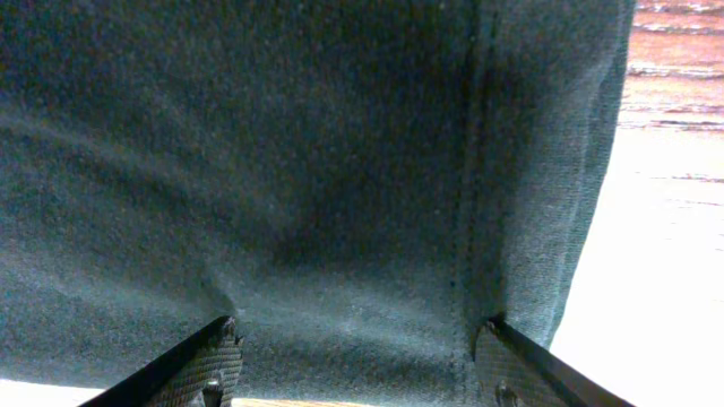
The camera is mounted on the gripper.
The grey garment at (310,167): lateral and vertical shift needed to align the TCP? Report lengths in centimetres. Use signs: + is right and up. -> (-1.0, +4.5)
